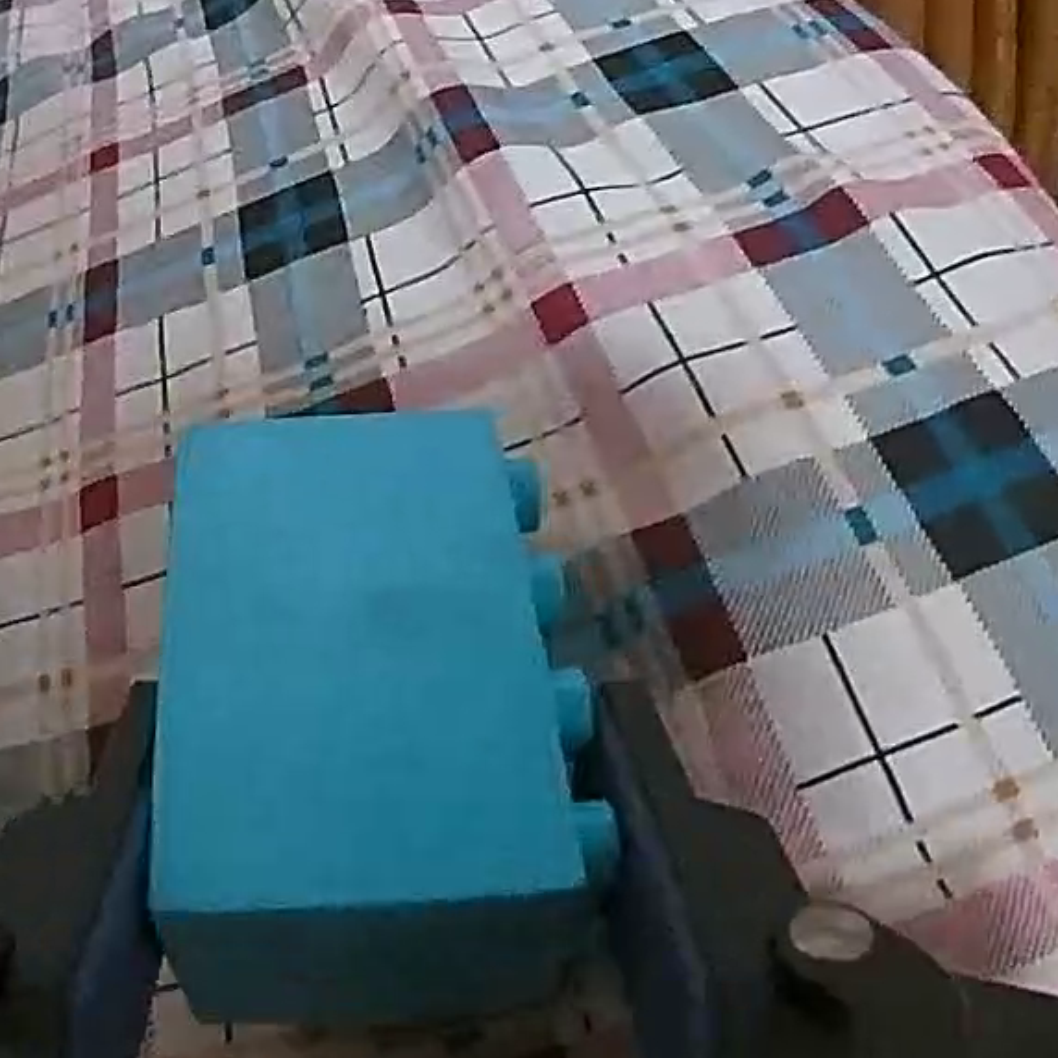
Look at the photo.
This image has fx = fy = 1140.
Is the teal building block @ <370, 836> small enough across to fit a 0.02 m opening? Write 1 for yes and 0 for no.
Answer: 0
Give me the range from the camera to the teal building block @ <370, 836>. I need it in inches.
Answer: Around 3.7 in
